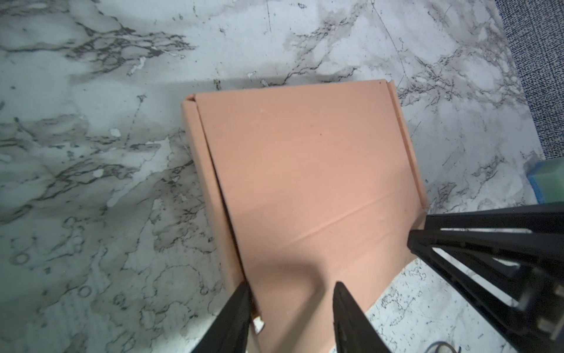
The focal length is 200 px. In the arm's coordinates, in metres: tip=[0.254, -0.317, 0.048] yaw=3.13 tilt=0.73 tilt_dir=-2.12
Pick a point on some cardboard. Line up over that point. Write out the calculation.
Cardboard: at (316, 197)
Where the gripper would land: (288, 291)
Gap right in the picture ≈ 0.014 m
Gap up in the picture ≈ 0.042 m
Picture right, in the arm's axes = (cos(yaw), sin(yaw)) = (cos(3.13), sin(3.13)) = (-1.000, 0.012)
Picture up, in the arm's axes = (-sin(yaw), cos(yaw)) = (-0.012, -1.000)
Move = gap right · picture right + gap up · picture up = 0.014 · (-1.000, 0.012) + 0.042 · (-0.012, -1.000) = (-0.015, -0.042) m
Goal = tip + move = (0.254, -0.317) + (-0.015, -0.042) = (0.239, -0.359) m
Distance to move = √((-0.015)² + (-0.042)²) = 0.045 m
Lined up already (within 0.02 m)? 0.045 ≥ 0.02, so no
